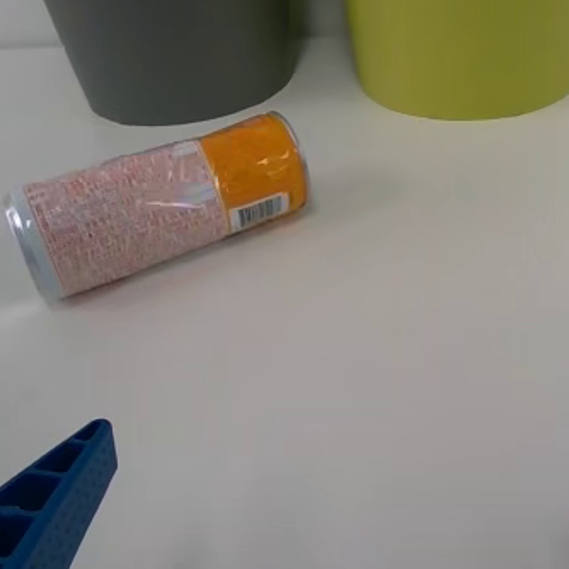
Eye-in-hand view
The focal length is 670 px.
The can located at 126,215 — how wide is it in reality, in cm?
5.0 centimeters
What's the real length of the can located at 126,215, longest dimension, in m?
0.131 meters
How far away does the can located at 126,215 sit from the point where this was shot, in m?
0.292 meters
